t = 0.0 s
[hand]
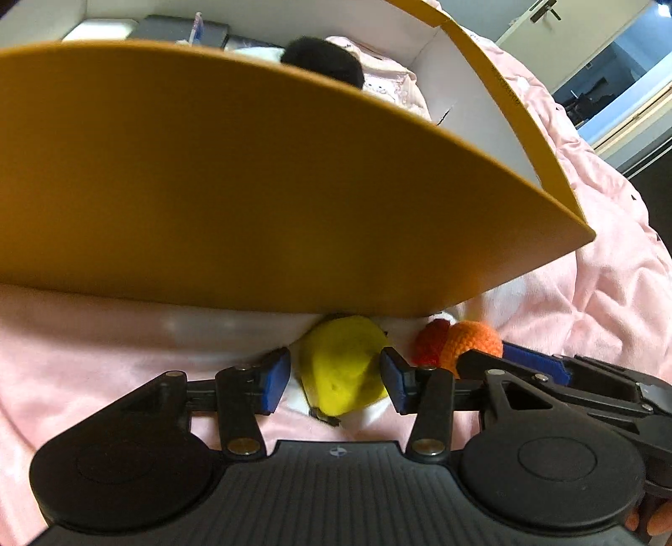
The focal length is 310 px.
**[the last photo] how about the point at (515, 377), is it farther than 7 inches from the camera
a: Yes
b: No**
b

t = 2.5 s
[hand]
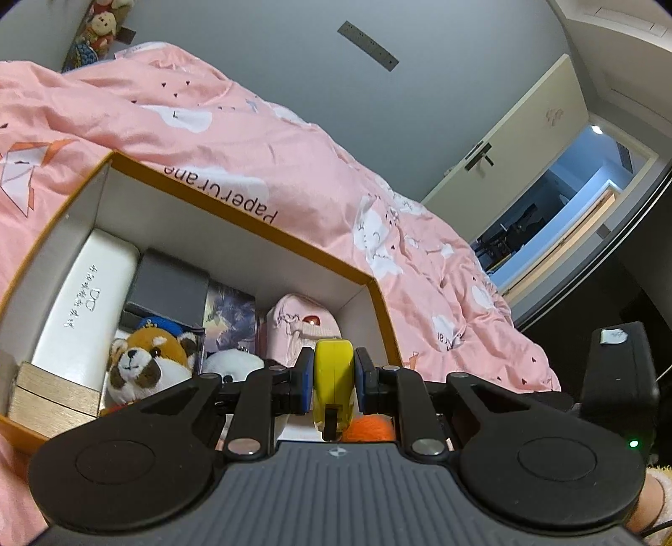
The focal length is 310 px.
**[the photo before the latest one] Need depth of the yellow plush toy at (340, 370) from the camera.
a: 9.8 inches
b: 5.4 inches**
b

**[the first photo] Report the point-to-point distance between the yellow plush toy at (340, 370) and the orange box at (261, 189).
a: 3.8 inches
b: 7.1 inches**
a

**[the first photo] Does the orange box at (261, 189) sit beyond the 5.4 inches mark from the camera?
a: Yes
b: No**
b

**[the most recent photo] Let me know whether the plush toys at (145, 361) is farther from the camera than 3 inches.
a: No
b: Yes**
b

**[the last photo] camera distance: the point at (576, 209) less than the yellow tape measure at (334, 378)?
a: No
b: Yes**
a

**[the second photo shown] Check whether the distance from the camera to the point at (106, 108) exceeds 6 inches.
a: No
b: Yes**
b

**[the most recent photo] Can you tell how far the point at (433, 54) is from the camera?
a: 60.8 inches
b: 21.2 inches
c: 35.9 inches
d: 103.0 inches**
a

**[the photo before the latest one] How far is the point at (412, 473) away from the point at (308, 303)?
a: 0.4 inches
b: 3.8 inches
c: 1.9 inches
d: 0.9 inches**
b

